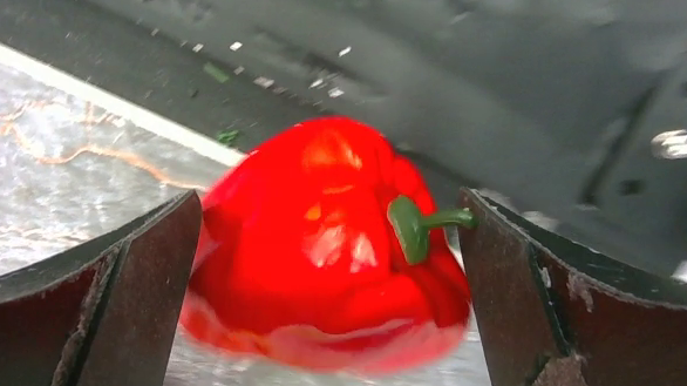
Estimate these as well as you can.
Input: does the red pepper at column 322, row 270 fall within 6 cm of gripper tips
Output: Yes.
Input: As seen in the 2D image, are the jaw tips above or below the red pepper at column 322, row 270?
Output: Above.
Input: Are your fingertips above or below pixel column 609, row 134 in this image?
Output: Below.
